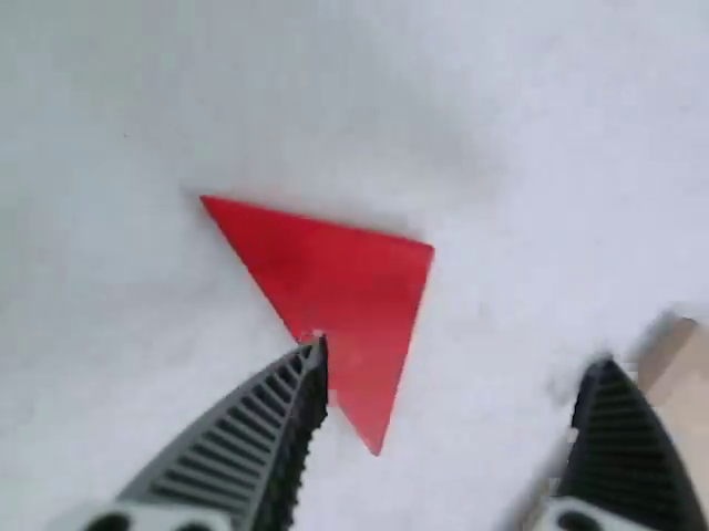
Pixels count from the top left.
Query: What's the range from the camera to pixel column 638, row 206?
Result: 0.156 meters
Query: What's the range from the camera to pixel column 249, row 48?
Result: 0.131 meters
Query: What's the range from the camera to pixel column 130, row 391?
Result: 0.150 meters
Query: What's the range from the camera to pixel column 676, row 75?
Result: 0.147 meters
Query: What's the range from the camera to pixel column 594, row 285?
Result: 0.161 meters
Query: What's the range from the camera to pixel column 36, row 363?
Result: 0.145 meters
